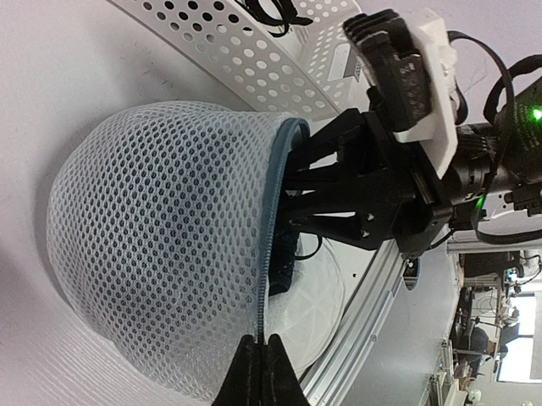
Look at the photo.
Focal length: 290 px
- farther one between the spot at pixel (183, 131) and the spot at pixel (478, 150): spot at pixel (478, 150)
- the spot at pixel (218, 53) farther than the spot at pixel (236, 150) by (mm): 112
- far object the spot at pixel (455, 24) vs the spot at pixel (456, 386): spot at pixel (456, 386)
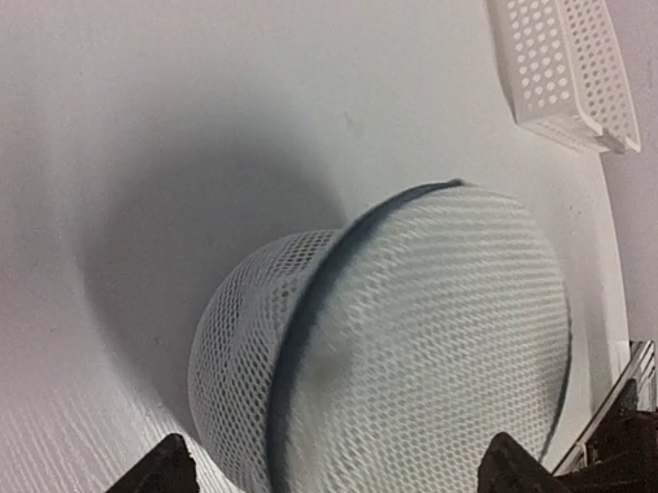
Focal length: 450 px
- farther one between the spot at pixel (602, 480) and the spot at pixel (428, 138): spot at pixel (428, 138)
- the spot at pixel (217, 168) farther than the spot at pixel (129, 481) by (mm): 181
- far object the spot at pixel (375, 171) vs the spot at pixel (532, 365): spot at pixel (375, 171)
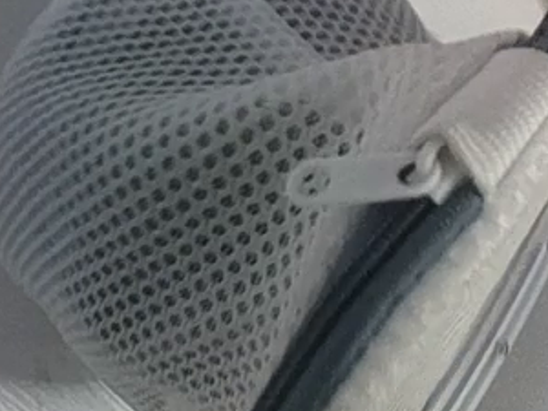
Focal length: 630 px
- farther one between the spot at pixel (181, 369) and the spot at pixel (490, 331): spot at pixel (490, 331)
- the spot at pixel (514, 265) farther than the spot at pixel (251, 285) by (mm): 298
- far object the spot at pixel (393, 243) vs the spot at pixel (50, 194): spot at pixel (50, 194)
